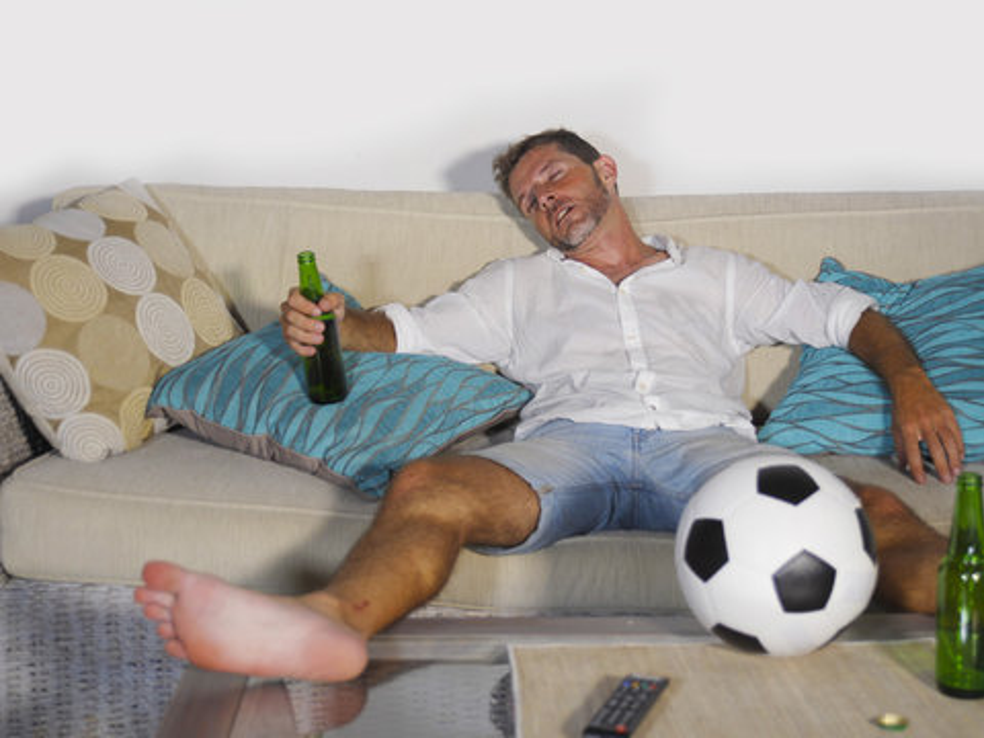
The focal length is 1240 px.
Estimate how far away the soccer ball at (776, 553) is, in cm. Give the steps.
Endpoints: (777, 452), (777, 657)
Physical size ≈ 21.4 cm
Apparent size = 657 − 452 = 205 px
Distance = focal length × physical size ÷ apparent size = 1240 × 21.4 ÷ 205 = 129.4 cm
